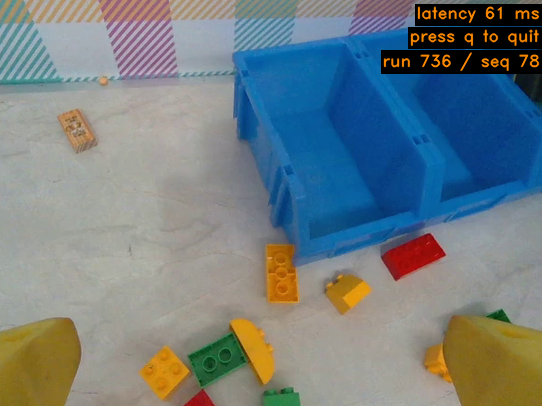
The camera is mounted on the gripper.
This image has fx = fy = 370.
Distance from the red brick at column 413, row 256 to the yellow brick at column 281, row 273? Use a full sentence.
The yellow brick at column 281, row 273 and the red brick at column 413, row 256 sit about 6.0 in from each other.
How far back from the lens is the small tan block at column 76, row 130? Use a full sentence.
The distance between the lens and the small tan block at column 76, row 130 is 17.9 in.
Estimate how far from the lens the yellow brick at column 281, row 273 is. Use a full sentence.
In this image, the depth of the yellow brick at column 281, row 273 is roughly 15.4 in.
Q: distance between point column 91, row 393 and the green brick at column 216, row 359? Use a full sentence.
distance from point column 91, row 393 to the green brick at column 216, row 359 is roughly 4.6 in
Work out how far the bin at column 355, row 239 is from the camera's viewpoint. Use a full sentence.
The bin at column 355, row 239 is at a depth of 15.0 in.
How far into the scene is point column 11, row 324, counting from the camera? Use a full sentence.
The estimated depth of point column 11, row 324 from the camera is 13.7 in.
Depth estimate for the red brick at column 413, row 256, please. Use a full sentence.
The red brick at column 413, row 256 is at a depth of 16.4 in.
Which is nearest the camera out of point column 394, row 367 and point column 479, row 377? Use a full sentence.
Of the two, point column 394, row 367 and point column 479, row 377, the one nearest the camera is point column 479, row 377.
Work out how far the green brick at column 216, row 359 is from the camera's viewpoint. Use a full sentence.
The green brick at column 216, row 359 has a depth from the camera of 13.5 in.
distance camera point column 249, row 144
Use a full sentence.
The camera is separated from point column 249, row 144 by 19.4 in.
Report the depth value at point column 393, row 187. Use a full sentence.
The distance from the camera to point column 393, row 187 is 16.4 in.
